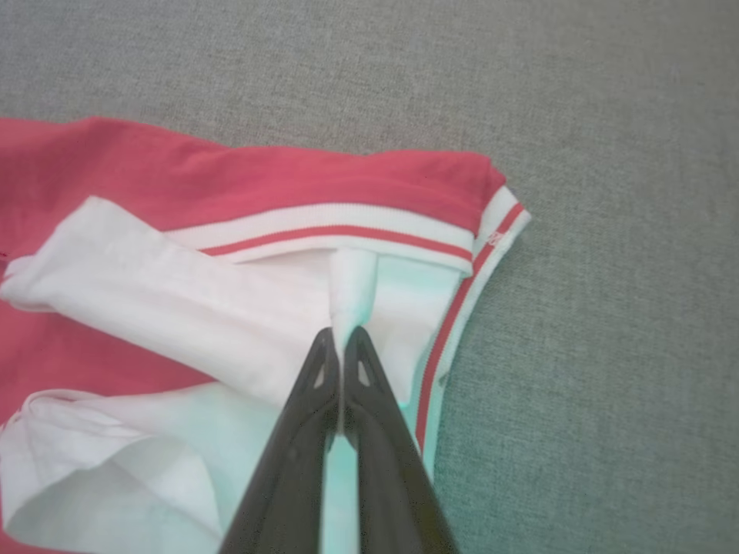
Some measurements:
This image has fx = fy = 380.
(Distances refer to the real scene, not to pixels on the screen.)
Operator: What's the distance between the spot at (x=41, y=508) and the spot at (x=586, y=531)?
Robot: ~17.2 centimetres.
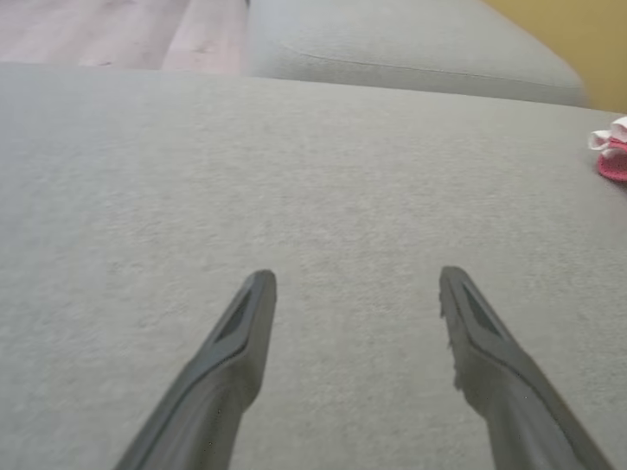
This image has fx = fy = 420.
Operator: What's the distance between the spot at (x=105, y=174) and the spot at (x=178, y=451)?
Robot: ~22.3 centimetres.
